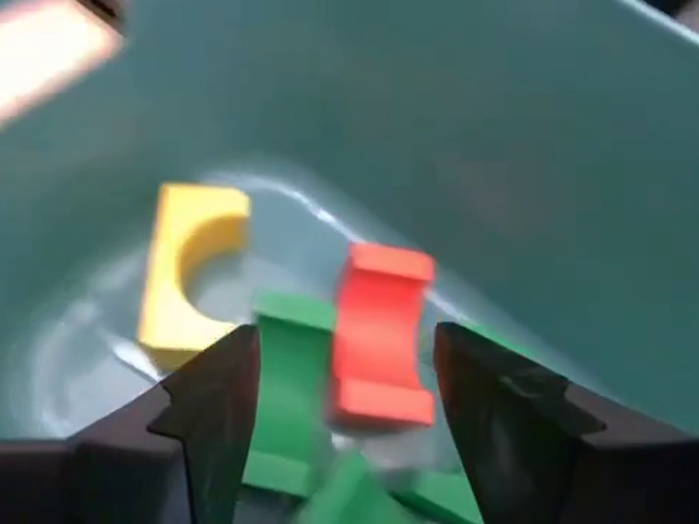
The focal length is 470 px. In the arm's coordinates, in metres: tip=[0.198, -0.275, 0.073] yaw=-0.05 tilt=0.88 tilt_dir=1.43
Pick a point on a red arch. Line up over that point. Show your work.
Red arch: pixel (383, 354)
Where the gripper would land: (314, 398)
Offset right in the picture: about 0.024 m
Offset up in the picture: about 0.015 m
Picture right, in the arm's axes = (cos(yaw), sin(yaw)) = (cos(-0.05), sin(-0.05)) = (0.999, -0.050)
Picture up, in the arm's axes = (-sin(yaw), cos(yaw)) = (0.050, 0.999)
Move = offset right * picture right + offset up * picture up = 0.024 * (0.999, -0.050) + 0.015 * (0.050, 0.999) = (0.025, 0.014) m
New position = tip + move = (0.198, -0.275) + (0.025, 0.014) = (0.223, -0.261) m
Distance to move = sqrt(0.025^2 + 0.014^2) = 0.029 m
Lined up to begin with (within 0.02 m)? 0.029 >= 0.02, so no
